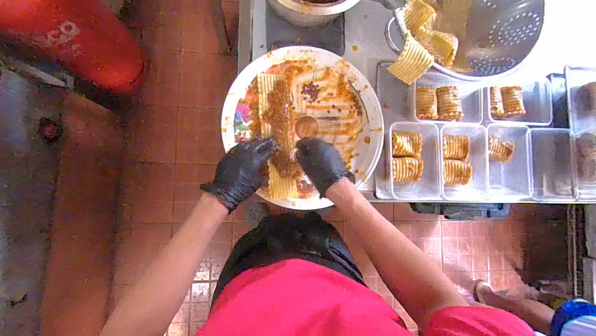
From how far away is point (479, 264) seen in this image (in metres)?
1.522

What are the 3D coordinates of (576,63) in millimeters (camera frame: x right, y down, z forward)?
(958, -360, 877)

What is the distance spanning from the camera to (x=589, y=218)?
1.311 metres

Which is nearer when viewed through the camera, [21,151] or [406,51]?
[406,51]

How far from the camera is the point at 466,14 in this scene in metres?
0.630

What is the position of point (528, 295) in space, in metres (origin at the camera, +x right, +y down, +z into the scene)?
(1.381, 0.761, 1.529)

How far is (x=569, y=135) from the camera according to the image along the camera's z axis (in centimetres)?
62.2

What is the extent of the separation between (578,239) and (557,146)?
116.6cm

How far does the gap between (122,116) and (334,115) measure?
104.3cm

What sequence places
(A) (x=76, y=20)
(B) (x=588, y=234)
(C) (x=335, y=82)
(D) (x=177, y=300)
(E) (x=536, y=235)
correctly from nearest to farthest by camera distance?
(D) (x=177, y=300) → (C) (x=335, y=82) → (A) (x=76, y=20) → (B) (x=588, y=234) → (E) (x=536, y=235)

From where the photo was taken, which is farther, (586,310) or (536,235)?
(536,235)

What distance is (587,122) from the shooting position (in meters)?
0.607

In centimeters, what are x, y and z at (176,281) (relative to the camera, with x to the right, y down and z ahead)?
(-18.4, 17.1, 38.6)

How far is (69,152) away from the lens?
0.900 meters

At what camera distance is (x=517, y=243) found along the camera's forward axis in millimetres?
1543

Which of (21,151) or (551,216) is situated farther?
(551,216)

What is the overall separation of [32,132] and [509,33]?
4.347ft

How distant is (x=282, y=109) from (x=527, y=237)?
176.8 cm

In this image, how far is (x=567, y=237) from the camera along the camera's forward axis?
1391 mm

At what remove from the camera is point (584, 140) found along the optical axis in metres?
0.600

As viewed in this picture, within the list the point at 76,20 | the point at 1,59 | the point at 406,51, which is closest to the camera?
the point at 406,51

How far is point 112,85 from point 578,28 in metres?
1.788

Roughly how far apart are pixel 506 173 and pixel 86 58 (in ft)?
4.496
